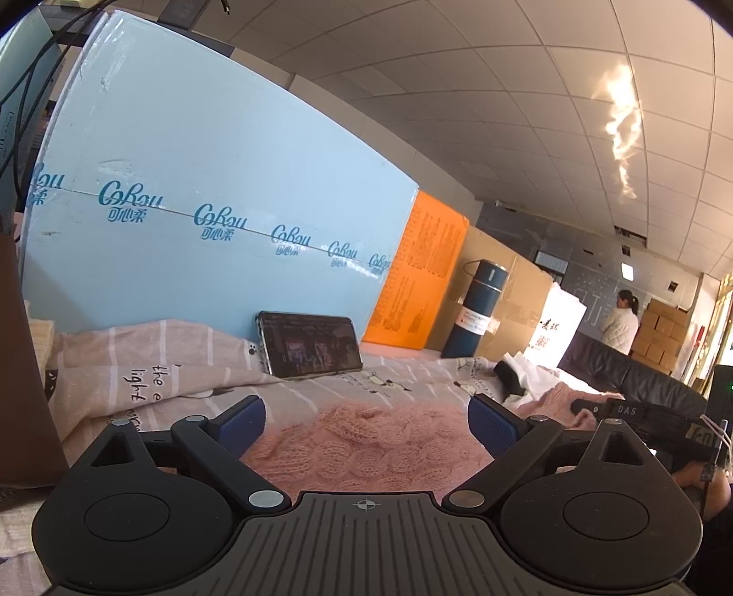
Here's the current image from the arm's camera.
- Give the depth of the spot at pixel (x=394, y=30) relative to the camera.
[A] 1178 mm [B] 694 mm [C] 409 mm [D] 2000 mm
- D
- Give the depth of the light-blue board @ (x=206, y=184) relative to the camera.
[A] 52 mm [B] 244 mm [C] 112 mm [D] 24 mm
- B
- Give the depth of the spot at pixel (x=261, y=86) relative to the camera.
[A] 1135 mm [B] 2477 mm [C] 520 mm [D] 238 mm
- D
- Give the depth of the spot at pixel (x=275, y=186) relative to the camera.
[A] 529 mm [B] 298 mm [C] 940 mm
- B
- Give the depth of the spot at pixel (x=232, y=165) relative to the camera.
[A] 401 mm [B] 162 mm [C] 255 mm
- C
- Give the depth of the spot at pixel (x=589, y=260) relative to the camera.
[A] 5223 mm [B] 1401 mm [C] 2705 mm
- A
